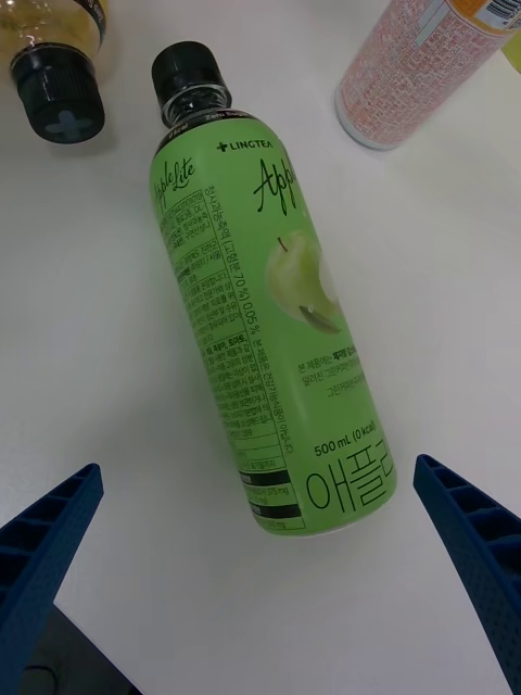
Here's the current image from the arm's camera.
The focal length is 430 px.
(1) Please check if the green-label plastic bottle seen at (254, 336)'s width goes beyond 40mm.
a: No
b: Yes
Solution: b
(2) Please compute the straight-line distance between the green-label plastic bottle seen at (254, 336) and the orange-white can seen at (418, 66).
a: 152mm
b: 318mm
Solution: a
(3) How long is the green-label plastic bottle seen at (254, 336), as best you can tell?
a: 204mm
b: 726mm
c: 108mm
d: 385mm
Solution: a
